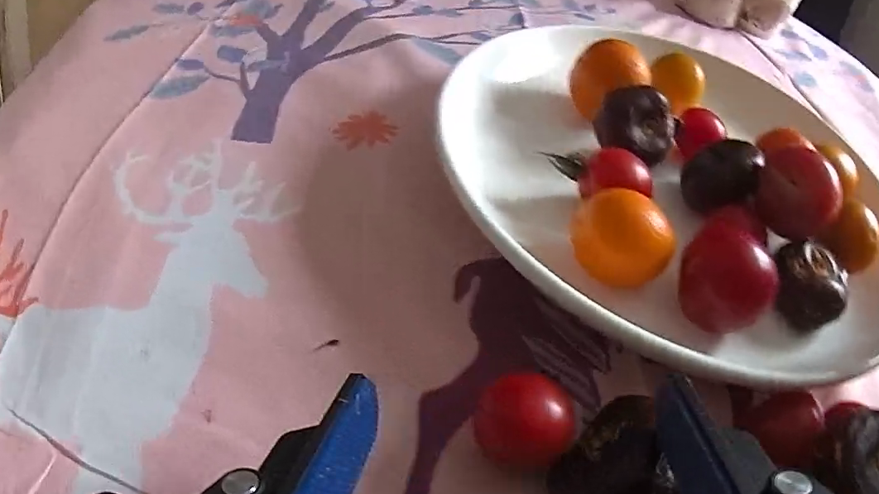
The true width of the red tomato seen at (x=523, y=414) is 29 millimeters.
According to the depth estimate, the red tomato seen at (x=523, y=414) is 135 millimeters from the camera.
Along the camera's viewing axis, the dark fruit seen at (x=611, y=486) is 118 millimeters out.
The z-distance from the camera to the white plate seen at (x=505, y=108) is 252 millimeters.
